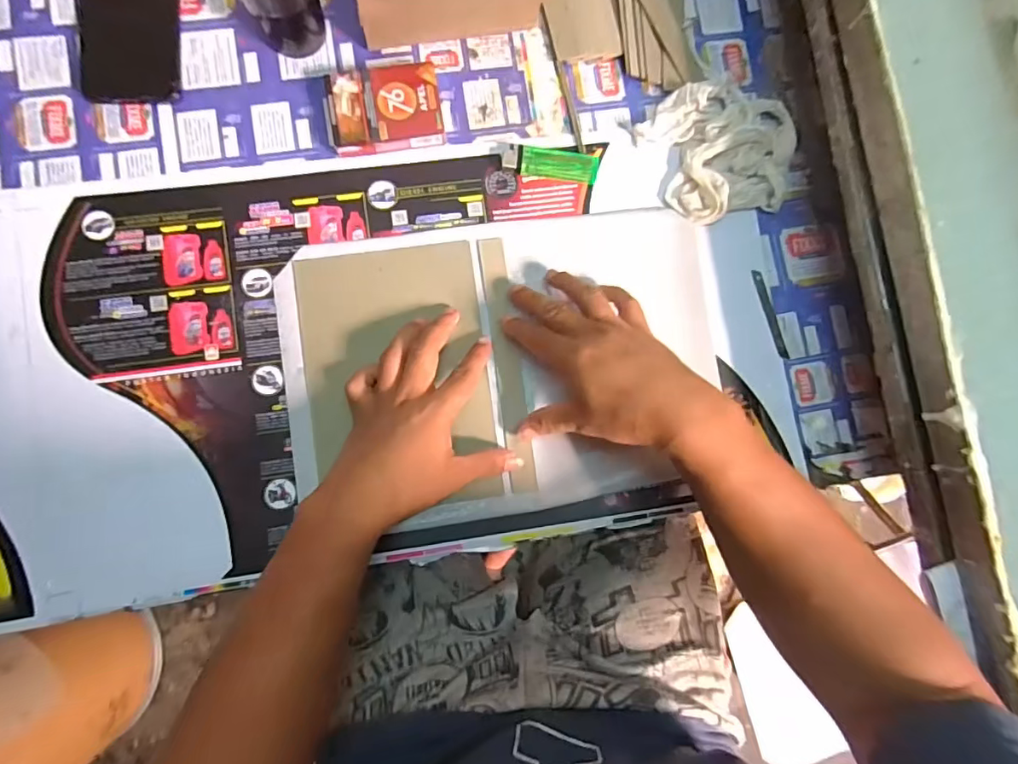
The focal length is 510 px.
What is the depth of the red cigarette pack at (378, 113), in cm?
41.9
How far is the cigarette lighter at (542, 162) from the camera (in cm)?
43.0
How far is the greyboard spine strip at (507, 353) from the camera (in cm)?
41.8
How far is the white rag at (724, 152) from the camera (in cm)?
43.4
